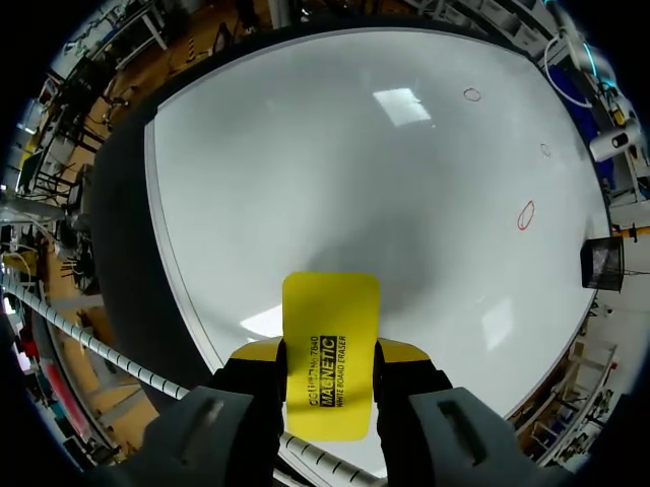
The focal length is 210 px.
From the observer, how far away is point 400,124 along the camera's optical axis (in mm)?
162

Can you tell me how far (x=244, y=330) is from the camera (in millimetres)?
149

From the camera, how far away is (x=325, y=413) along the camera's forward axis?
0.277ft

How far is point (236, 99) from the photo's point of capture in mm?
161

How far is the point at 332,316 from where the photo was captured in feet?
0.308

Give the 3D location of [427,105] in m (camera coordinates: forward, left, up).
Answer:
(0.165, -0.098, 0.145)

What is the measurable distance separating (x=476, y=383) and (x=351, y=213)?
0.215 m

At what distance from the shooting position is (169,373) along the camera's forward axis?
143 millimetres

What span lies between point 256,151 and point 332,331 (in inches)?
5.85

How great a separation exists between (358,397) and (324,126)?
193 millimetres

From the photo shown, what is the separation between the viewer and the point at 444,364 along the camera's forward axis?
5.96 inches

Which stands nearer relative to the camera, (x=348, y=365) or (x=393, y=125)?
(x=348, y=365)

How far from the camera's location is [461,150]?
0.163 m

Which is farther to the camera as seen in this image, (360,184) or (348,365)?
(360,184)

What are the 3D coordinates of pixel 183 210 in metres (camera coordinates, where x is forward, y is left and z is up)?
(0.154, 0.129, 0.033)

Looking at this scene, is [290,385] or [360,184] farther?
[360,184]

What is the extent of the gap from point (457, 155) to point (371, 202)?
0.103 meters

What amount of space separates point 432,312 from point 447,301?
17 mm

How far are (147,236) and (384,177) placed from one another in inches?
8.84

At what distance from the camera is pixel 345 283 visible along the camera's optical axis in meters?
0.097

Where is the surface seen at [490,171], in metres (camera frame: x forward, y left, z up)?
(0.163, -0.162, 0.077)
